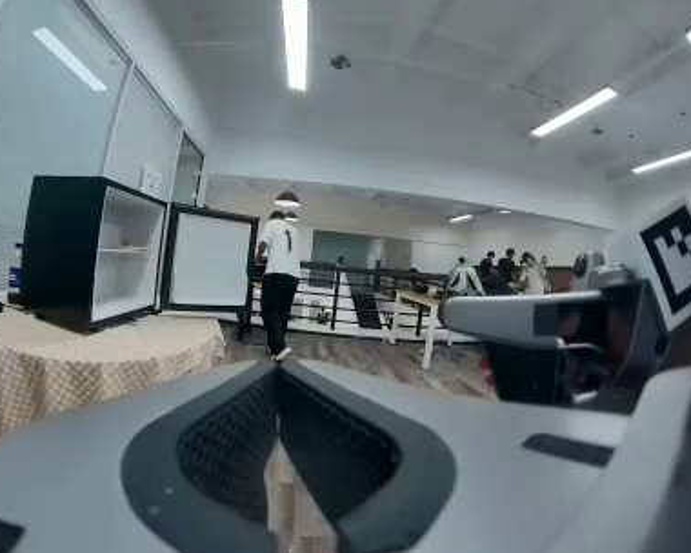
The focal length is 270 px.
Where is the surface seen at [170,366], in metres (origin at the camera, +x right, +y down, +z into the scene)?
(-0.469, 0.272, 0.661)

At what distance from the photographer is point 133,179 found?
1648mm

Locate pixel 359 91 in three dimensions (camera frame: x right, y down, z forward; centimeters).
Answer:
(32.8, -264.3, 353.7)

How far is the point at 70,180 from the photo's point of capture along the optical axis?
52.5 cm

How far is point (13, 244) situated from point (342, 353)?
3.060 metres

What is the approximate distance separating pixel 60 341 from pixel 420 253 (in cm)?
524.7

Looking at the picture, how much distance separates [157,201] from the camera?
0.873m

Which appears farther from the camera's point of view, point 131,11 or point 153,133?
point 153,133

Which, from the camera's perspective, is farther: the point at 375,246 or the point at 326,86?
the point at 375,246

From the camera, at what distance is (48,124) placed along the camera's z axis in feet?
2.356

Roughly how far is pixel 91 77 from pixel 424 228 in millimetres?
5216

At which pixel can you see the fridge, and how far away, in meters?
(97, 251), 0.577 meters

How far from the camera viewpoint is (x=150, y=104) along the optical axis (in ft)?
5.310

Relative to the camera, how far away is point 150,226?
926 millimetres

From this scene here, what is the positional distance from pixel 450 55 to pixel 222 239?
11.774 ft

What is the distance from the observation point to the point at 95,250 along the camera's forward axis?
0.567m

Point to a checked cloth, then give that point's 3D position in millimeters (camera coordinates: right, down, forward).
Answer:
(93, 355), at (-605, 232, 505)

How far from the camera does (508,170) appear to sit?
13.630ft

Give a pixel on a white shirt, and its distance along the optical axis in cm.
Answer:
(279,241), 251.2 cm

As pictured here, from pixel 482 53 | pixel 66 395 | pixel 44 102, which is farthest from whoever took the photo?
pixel 482 53
